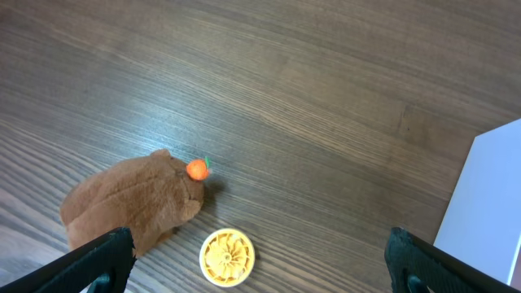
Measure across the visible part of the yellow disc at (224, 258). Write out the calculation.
Actual span ≈ 5.0 cm
Endpoints: (199, 258), (254, 258)
Span in pixels = 254 - 199 = 55 px
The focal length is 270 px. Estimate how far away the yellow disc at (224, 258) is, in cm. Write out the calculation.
Depth = focal length * actual span / span in pixels = 270 * 5.0 / 55 = 24.5 cm
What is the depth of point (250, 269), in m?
0.243
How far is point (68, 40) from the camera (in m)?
0.336
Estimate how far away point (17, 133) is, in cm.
29.3
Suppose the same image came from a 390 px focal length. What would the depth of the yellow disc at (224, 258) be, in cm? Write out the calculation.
Depth = focal length * actual span / span in pixels = 390 * 5.0 / 55 = 35.5 cm
